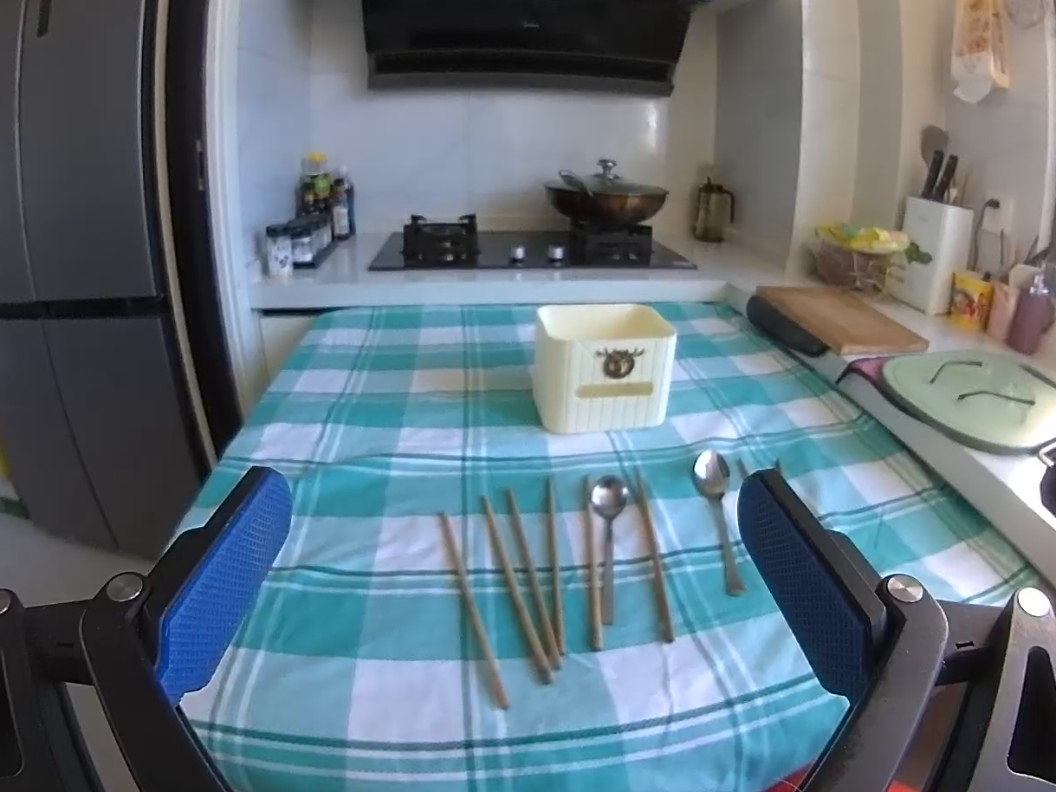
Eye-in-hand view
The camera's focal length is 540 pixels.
If the fridge near (61, 378) were dragged vertically to the bottom of the photo, would the bottom-right quarter contain it?
=> no
For someone being photographed and looking back at this camera, is the teal checked cloth near (349, 695) on their right or left?
=> right
